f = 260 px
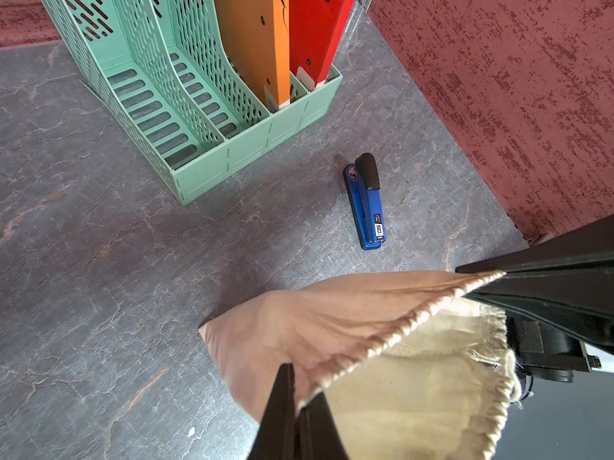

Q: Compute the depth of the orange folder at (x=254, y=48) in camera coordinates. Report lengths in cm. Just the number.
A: 33.6
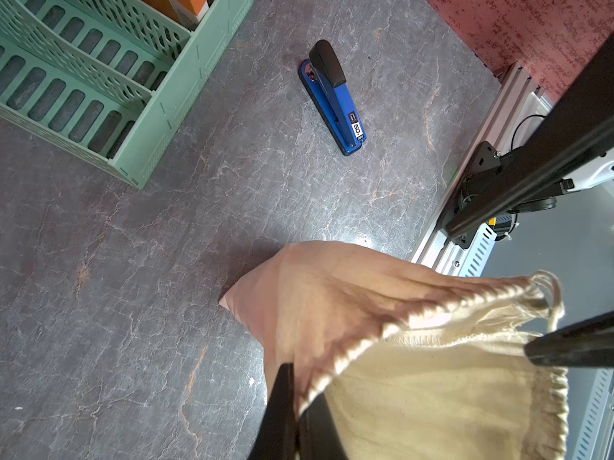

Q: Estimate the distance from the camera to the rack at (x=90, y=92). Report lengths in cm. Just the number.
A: 31.8
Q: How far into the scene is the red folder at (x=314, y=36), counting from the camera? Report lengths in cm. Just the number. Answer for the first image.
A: 36.2
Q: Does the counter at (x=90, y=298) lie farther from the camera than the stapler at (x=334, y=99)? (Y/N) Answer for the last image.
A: N.
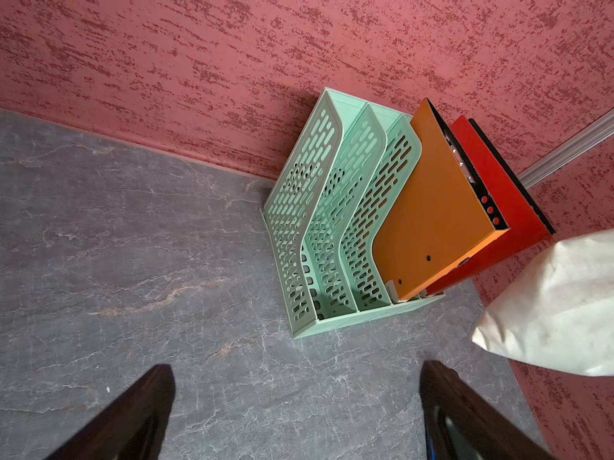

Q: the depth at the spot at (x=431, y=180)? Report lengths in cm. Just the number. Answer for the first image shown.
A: 56.0
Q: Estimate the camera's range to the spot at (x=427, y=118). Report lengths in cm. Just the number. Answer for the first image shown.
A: 61.9
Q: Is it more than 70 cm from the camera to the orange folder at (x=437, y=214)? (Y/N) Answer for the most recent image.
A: N.
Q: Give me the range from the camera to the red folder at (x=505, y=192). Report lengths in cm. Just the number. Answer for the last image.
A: 40.2
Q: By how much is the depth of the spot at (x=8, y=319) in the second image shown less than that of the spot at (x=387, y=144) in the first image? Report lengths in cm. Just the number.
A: 27.8
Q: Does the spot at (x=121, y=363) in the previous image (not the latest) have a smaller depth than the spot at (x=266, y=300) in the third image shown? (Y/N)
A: Y.
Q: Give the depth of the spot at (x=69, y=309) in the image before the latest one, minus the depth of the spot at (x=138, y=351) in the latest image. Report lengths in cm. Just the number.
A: -4.4
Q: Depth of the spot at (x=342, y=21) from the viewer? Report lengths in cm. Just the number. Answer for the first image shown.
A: 33.0
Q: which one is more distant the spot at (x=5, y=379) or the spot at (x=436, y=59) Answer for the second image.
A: spot at (x=436, y=59)
